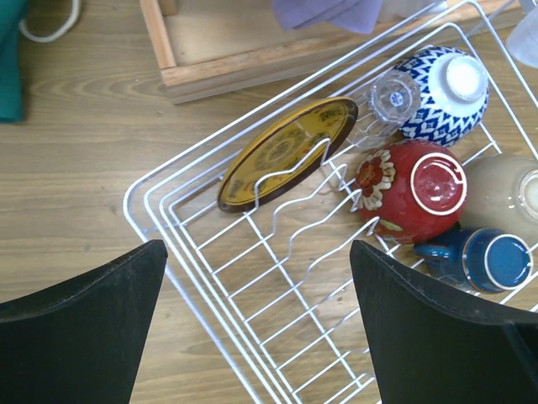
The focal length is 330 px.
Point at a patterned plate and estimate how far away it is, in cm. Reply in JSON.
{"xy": [286, 151], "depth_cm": 30.9}
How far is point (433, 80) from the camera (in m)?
0.33
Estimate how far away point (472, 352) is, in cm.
6.0
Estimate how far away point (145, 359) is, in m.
0.34
